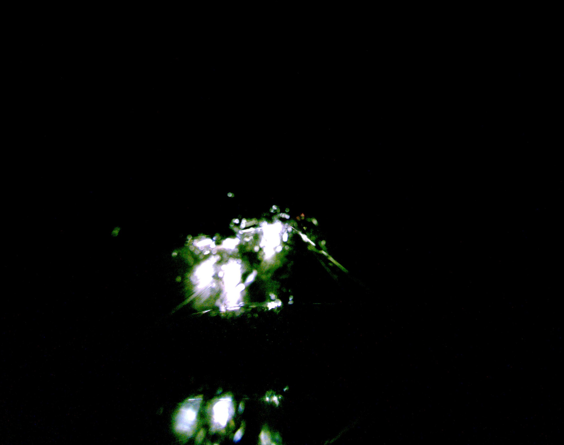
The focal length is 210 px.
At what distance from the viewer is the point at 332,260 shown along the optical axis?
8.04 m

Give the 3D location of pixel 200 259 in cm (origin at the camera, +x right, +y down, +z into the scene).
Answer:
(-378, 165, 931)

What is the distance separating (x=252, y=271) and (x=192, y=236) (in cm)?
871

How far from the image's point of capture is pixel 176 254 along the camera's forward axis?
10.8m

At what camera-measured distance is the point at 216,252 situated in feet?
35.5

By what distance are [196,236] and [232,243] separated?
181 inches

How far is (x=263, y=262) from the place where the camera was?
8.01 meters

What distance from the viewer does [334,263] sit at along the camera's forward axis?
25.5ft

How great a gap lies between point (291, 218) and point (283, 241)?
90.8ft

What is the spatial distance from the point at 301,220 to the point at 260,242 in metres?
29.1

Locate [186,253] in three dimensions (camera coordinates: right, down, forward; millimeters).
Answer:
(-5278, 1711, 11205)

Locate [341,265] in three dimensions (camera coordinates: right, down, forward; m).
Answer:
(1.84, 1.44, 6.97)

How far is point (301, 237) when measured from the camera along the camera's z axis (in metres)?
21.2

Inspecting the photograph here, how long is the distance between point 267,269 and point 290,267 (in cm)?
79

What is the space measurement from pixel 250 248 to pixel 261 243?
320cm

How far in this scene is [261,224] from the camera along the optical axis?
51.7 m

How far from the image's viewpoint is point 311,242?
15.4 m

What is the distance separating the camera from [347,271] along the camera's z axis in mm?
6214

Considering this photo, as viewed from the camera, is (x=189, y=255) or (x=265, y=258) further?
(x=189, y=255)
